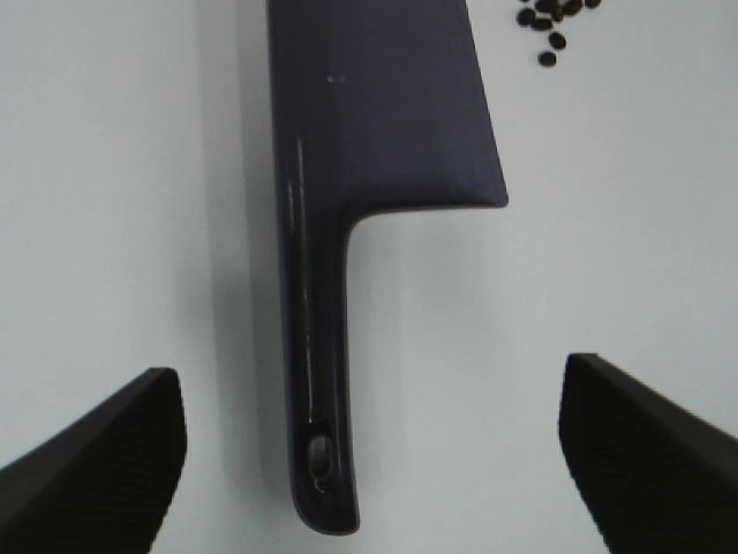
(1) Point (691, 112) farther than point (45, 431) by?
Solution: Close to 0.044 m.
(2) Looking at this photo, what's the depth of point (155, 351)?
Solution: Approximately 0.230 m.
(3) Quick one: point (178, 395) or point (400, 506), which is farther out from the camera?
Solution: Point (400, 506) is further away.
